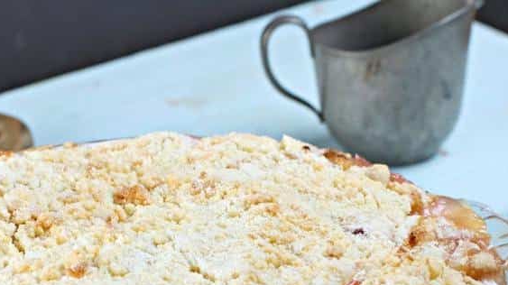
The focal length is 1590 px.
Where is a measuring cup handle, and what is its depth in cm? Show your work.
Position in the image: (266, 59)
Opposite edges: (275, 17), (323, 121)
Size in the image = sqrt((323 - 275)**2 + (121 - 17)**2) = 115 px
Real size ~ 5.1 cm
Distance from the camera = focal length * real size / size in the image = 1590 * 5.1 / 115 = 70.5 cm
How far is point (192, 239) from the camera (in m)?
0.51
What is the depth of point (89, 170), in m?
0.55
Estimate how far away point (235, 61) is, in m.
0.80
